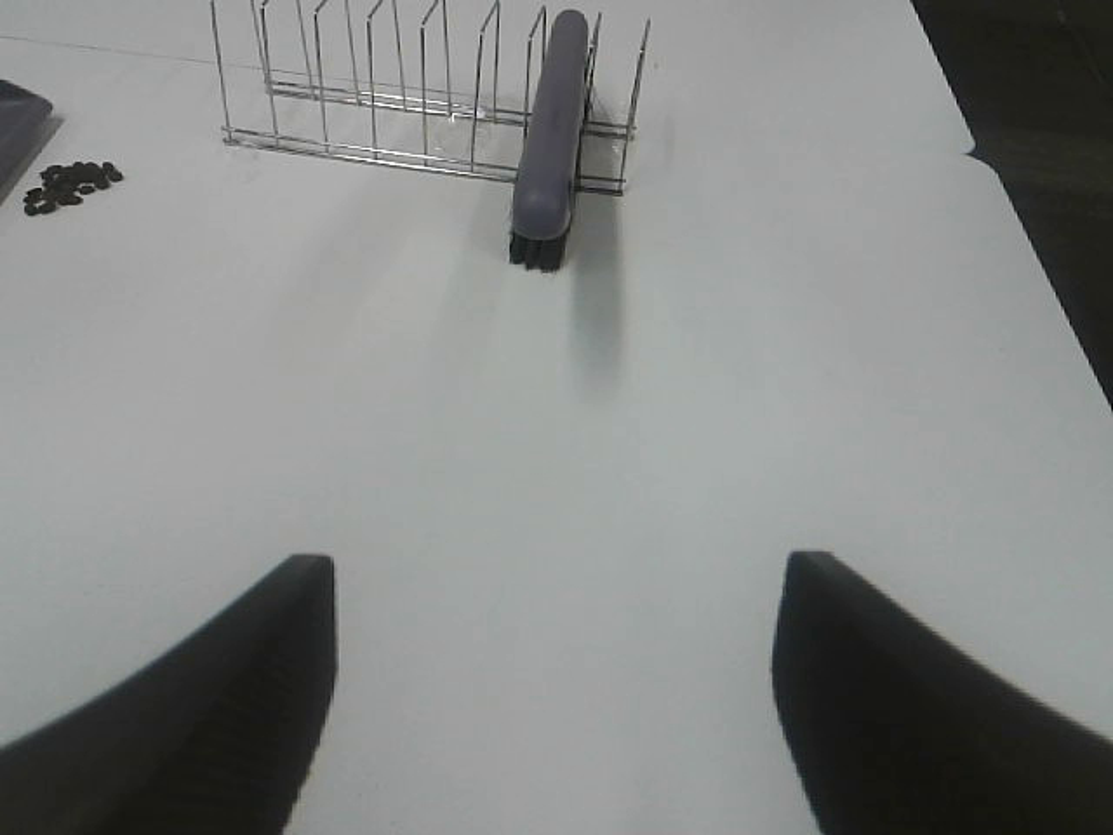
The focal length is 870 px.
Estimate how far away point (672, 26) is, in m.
0.846
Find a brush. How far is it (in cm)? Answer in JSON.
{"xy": [552, 133], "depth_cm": 47.6}
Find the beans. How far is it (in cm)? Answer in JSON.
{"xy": [68, 180], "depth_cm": 59.7}
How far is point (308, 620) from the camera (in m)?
0.104
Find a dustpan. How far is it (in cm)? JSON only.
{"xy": [16, 113], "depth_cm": 63.2}
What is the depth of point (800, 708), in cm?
11.1
